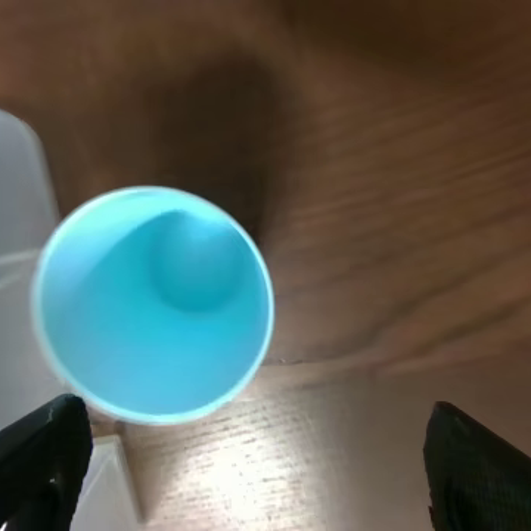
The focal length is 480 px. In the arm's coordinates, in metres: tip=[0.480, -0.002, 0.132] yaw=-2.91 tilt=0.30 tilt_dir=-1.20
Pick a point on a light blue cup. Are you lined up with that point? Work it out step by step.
Light blue cup: at (155, 303)
Spot straight below the gripper: (259, 351)
Offset right in the picture ≈ -0.050 m
Offset up in the picture ≈ 0.000 m
Picture right, in the arm's axes = (cos(yaw), sin(yaw)) = (cos(-2.91), sin(-2.91)) = (-0.973, -0.230)
Picture up, in the arm's axes = (-sin(yaw), cos(yaw)) = (0.230, -0.973)
Move = offset right × picture right + offset up × picture up = -0.050 × (-0.973, -0.230) + 0.000 × (0.230, -0.973) = (0.049, 0.012) m
Target = tip + move = (0.480, -0.002) + (0.049, 0.012) = (0.529, 0.010) m
Length of the move = √(0.049² + 0.012²) = 0.050 m
Lined up (within 0.02 m)? 0.050 ≥ 0.02, so no
